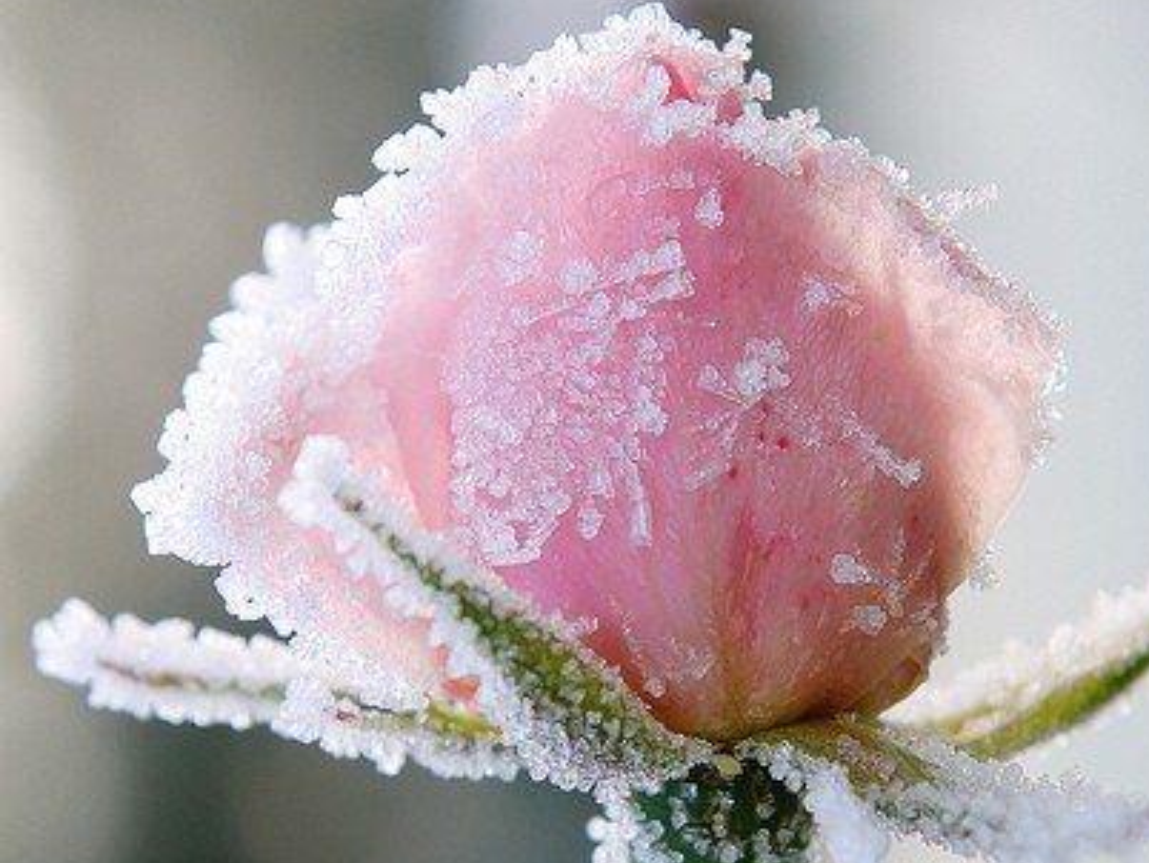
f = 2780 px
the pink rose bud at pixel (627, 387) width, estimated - 3.2 centimetres
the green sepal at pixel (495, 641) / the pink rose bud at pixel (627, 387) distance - 1.1 centimetres
